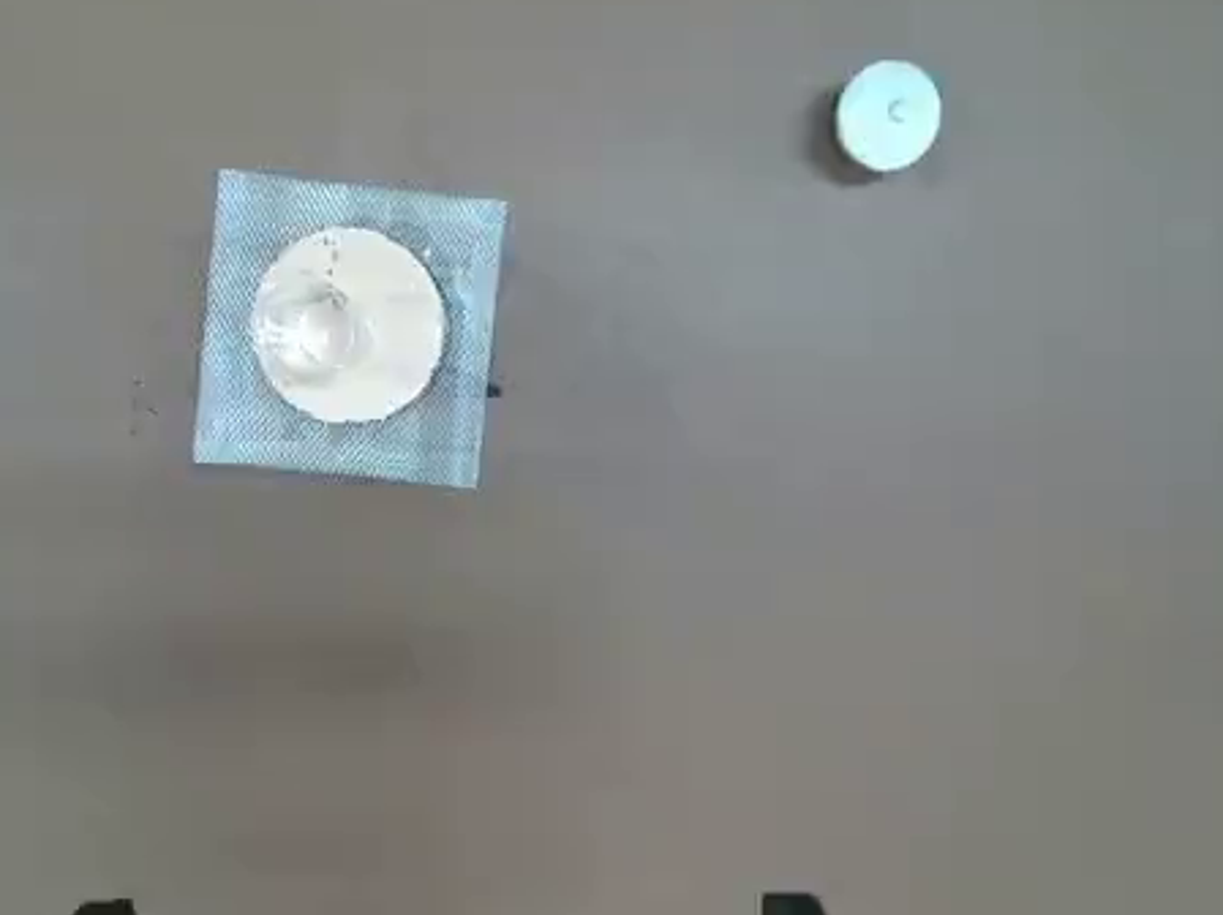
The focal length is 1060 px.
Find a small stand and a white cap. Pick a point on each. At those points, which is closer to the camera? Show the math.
Small stand: at (344, 325), depth: about 45.4 cm
White cap: at (892, 113), depth: about 52.2 cm
Comparison: 45.4 < 52.2
Closer: small stand
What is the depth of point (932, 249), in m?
0.57
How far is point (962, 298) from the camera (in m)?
0.57
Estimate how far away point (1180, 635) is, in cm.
59.9
